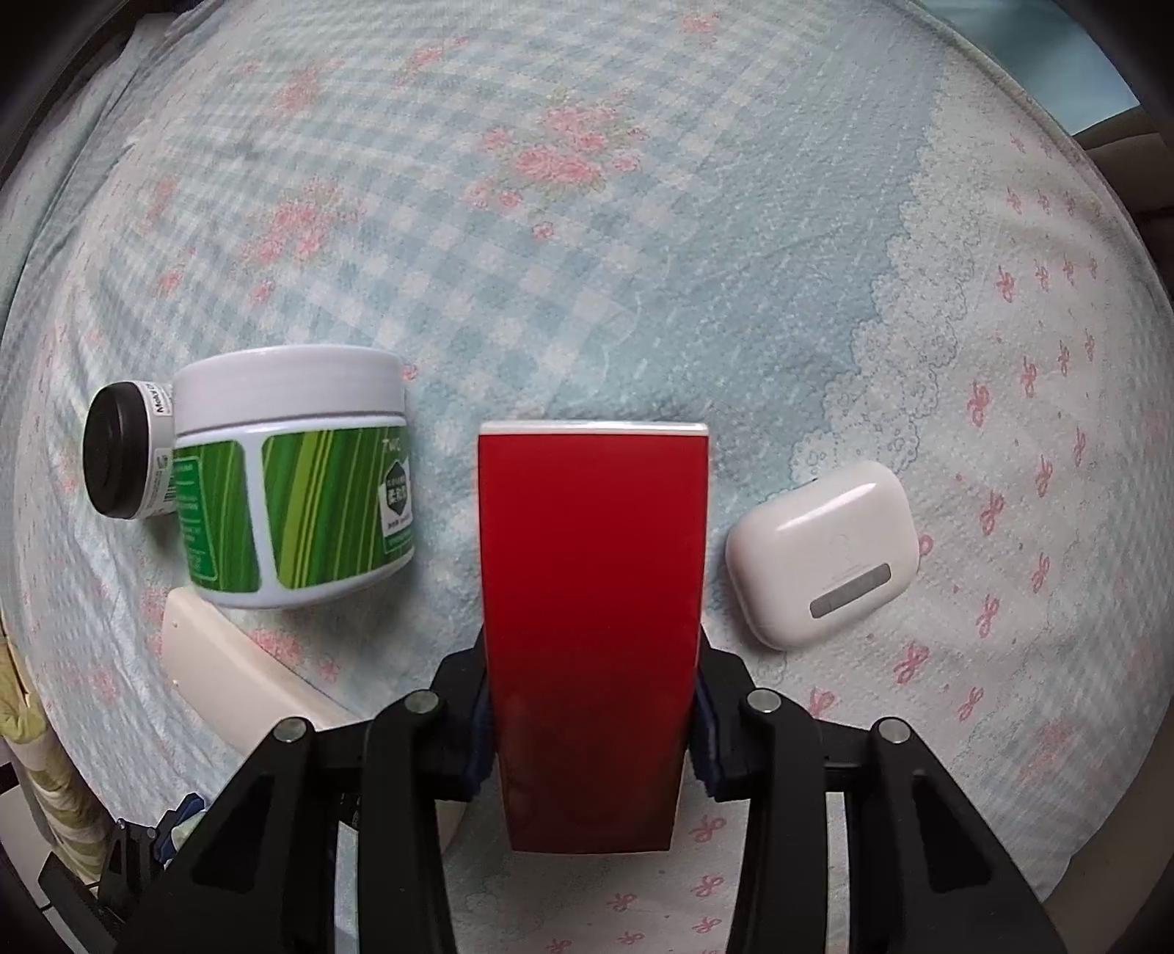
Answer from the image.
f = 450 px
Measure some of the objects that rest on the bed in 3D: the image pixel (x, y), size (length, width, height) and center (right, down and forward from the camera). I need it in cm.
white earbud case: [811, 561], [5.7, 4.1, 1.5], [6.7, 2.0, 11.3] cm

